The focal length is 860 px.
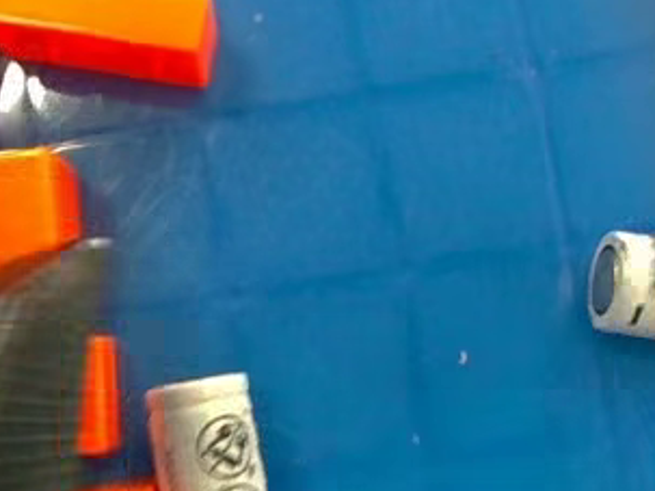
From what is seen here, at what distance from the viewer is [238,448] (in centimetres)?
12.4

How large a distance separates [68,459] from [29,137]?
0.071 m

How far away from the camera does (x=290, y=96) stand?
0.470 feet

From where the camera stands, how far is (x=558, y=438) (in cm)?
13.8

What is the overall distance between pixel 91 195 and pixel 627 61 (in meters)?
0.093

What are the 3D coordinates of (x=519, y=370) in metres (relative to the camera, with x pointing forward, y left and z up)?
(0.139, -0.030, -0.020)

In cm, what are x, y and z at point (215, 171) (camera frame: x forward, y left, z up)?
(14.1, 1.9, 1.2)

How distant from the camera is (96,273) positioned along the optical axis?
93 millimetres

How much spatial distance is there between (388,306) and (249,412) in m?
0.029

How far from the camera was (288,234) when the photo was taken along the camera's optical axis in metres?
0.140

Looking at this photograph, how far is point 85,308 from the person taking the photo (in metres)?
0.090

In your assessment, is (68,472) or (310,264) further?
(310,264)

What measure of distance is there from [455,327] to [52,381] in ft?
0.247

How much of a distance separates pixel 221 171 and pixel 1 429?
0.256 feet

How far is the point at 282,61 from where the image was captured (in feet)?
0.473

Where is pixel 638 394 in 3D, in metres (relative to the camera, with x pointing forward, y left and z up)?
(0.139, -0.049, -0.023)

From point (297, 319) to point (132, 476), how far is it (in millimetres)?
35

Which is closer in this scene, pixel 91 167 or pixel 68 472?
pixel 68 472

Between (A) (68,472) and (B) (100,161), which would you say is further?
(B) (100,161)

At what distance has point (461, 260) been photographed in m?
0.141

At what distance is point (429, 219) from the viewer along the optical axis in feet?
0.465
